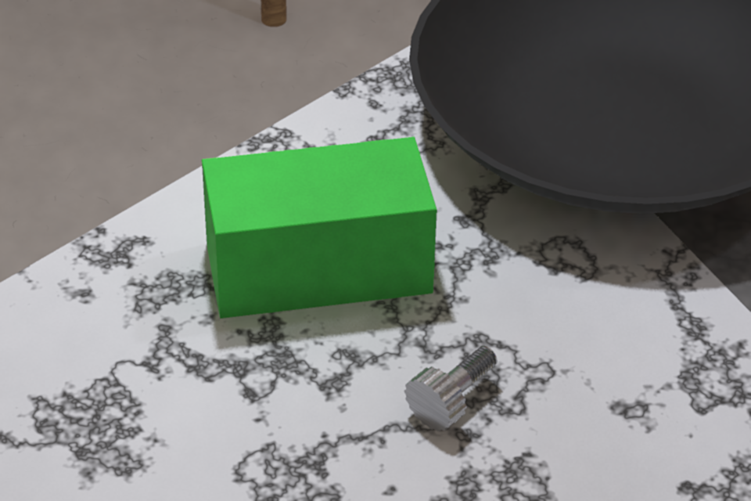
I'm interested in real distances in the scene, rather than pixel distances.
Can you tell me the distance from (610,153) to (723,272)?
6.7 centimetres

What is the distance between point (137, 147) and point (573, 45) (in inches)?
50.68

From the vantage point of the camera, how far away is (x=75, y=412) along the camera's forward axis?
0.630 metres

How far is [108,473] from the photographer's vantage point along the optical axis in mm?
612

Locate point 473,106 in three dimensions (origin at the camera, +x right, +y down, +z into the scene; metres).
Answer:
(0.036, -0.053, 0.731)

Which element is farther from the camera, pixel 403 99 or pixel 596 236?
pixel 403 99

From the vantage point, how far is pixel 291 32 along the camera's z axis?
2.157m

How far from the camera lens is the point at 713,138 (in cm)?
72.7

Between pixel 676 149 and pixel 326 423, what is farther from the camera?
pixel 676 149

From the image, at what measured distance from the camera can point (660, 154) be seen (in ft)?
2.363

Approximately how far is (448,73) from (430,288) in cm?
10.1

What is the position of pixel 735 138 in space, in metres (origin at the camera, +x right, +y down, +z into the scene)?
(0.132, -0.041, 0.726)

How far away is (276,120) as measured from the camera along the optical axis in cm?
204.8

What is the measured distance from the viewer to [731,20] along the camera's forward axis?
2.488ft

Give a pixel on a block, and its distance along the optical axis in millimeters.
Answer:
(319, 226), 641 millimeters

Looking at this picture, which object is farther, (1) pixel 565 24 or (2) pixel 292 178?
(1) pixel 565 24

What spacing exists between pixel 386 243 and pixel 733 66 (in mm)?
178

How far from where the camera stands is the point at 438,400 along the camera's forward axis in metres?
0.616
